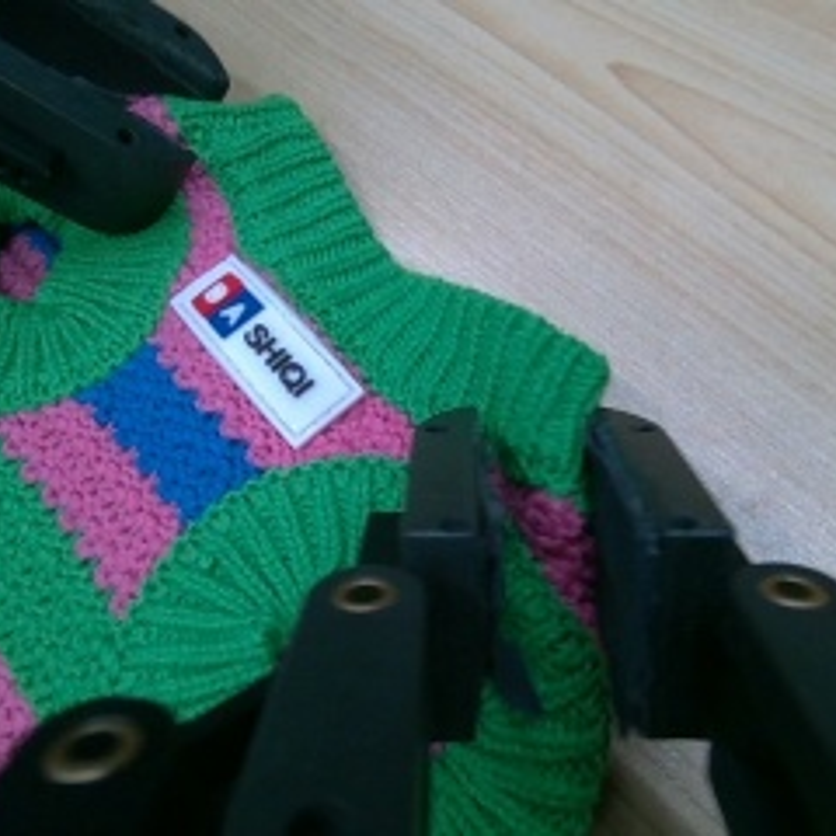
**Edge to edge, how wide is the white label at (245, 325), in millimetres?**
12 mm

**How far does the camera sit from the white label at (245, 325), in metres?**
0.113 m

